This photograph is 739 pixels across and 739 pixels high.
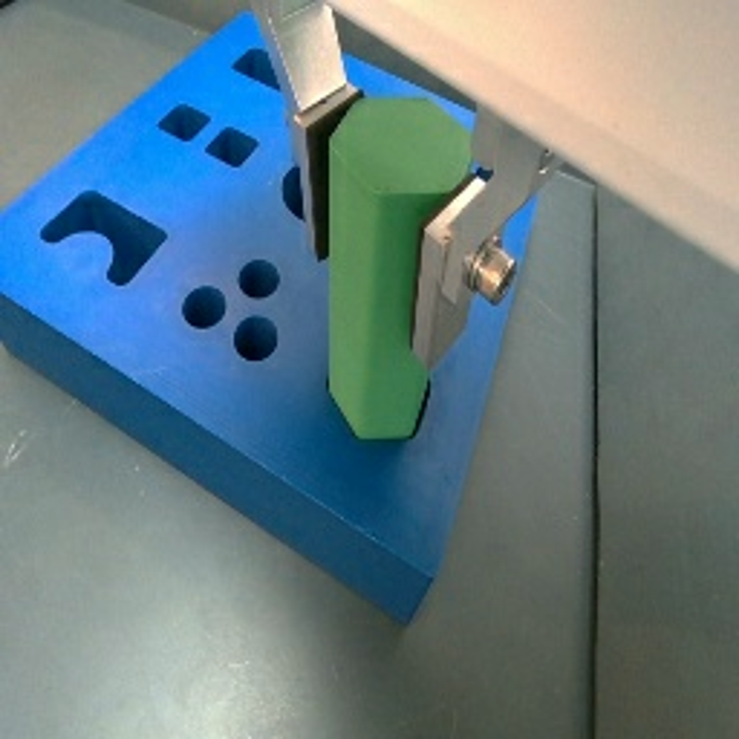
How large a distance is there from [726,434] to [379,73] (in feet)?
0.825

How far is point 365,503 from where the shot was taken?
0.163 meters

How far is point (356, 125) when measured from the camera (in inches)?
4.99

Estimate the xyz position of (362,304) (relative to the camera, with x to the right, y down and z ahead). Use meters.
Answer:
(0.000, -0.015, 0.136)

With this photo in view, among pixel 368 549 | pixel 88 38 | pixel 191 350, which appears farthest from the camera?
pixel 88 38

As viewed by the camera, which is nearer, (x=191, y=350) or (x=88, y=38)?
(x=191, y=350)

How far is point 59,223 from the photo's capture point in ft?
0.703

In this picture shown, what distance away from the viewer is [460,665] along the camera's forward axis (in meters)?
0.189

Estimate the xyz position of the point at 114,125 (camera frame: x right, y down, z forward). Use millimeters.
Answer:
(-136, -101, 246)

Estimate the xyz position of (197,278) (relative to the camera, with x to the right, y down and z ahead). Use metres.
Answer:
(-0.074, -0.031, 0.203)

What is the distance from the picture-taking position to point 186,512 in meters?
0.205

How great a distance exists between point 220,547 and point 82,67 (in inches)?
12.86

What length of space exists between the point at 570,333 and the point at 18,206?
0.306 m

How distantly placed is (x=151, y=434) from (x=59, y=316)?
0.052 m

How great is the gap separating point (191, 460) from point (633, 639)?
0.639ft

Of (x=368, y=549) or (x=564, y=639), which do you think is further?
(x=564, y=639)

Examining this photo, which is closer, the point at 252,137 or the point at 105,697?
the point at 105,697

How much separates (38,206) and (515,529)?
0.257 metres

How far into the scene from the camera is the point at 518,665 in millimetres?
192

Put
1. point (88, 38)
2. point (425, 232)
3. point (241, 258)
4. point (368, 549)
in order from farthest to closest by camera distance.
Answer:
1. point (88, 38)
2. point (241, 258)
3. point (368, 549)
4. point (425, 232)

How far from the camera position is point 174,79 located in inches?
10.68

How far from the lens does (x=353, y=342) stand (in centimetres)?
14.8

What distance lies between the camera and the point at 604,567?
20.8cm
